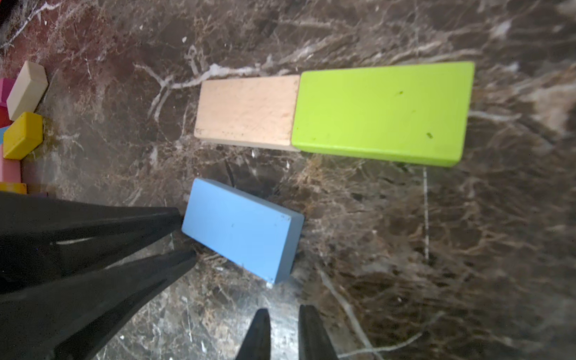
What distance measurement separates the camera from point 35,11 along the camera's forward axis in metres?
0.287

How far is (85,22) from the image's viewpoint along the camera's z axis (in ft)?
0.746

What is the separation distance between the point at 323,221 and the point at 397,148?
4.3cm

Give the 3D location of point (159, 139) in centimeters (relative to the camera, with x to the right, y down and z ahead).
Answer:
(-8.9, -2.6, 16.4)

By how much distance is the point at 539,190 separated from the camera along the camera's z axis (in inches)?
3.04

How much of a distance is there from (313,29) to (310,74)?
0.110 feet

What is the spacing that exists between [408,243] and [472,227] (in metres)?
0.021

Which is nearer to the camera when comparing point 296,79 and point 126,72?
point 296,79

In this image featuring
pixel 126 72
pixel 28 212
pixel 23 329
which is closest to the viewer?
pixel 23 329

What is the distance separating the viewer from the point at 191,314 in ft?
0.453

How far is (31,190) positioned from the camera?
253 millimetres

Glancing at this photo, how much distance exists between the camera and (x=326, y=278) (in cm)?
10.5

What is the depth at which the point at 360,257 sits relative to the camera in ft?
0.325

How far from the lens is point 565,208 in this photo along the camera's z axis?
0.243 ft

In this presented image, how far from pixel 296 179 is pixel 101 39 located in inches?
8.97

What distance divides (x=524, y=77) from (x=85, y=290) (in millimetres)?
174

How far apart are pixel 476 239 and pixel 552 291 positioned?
0.90 inches

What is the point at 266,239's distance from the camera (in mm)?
102

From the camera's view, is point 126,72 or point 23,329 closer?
point 23,329

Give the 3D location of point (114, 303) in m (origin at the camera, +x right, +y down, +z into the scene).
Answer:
(-0.071, 0.048, 0.096)

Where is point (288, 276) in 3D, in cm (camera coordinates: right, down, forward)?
(0.0, 4.2, 11.0)

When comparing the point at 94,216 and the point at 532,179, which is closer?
the point at 532,179

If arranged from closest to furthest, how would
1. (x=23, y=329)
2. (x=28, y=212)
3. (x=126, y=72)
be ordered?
(x=23, y=329) < (x=28, y=212) < (x=126, y=72)
